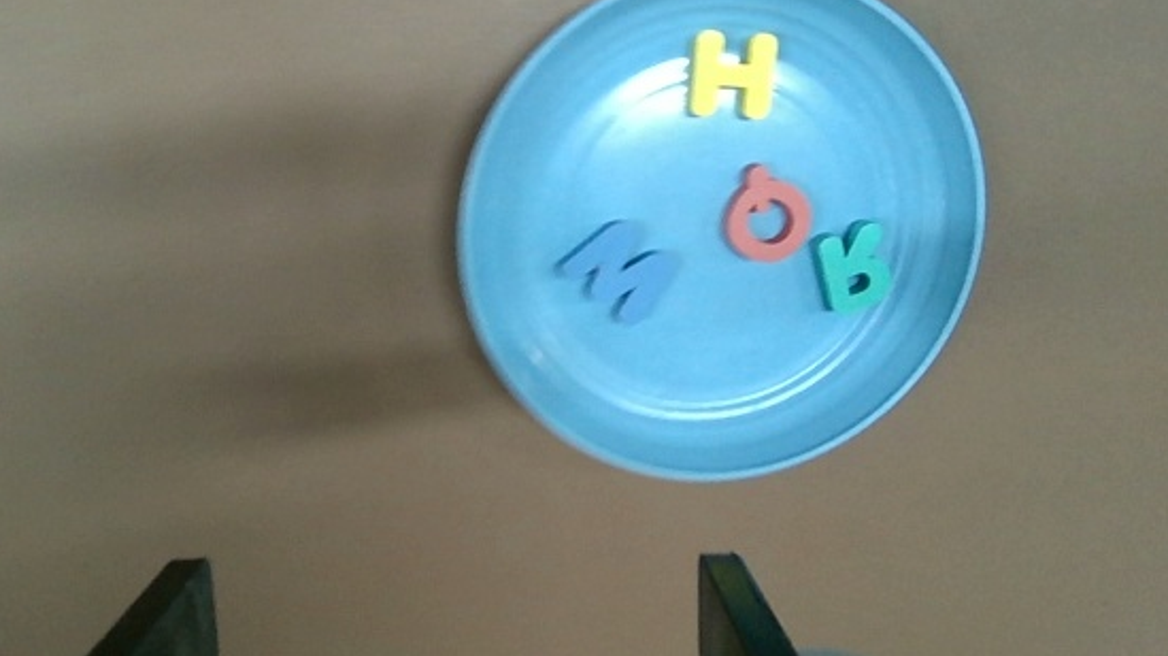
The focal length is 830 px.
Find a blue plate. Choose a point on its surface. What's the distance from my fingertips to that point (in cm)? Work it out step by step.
Where the fingertips would meet: pixel (458, 567), depth ≈ 16.4 cm
Blue plate: pixel (705, 316), depth ≈ 33.6 cm
Forward = object depth − fingertip depth = 33.6 − 16.4 = 17.2 cm
Right of the fingertips ≈ 8.9 cm
Down from the fingertips ≈ -4.0 cm
Straight-line distance = √(forward² + right² + down²) = √(17.2² + 8.9² + (-4.0)²) = 19.8 cm
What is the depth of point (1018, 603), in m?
0.382
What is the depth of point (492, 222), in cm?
31.2
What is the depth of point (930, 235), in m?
0.323
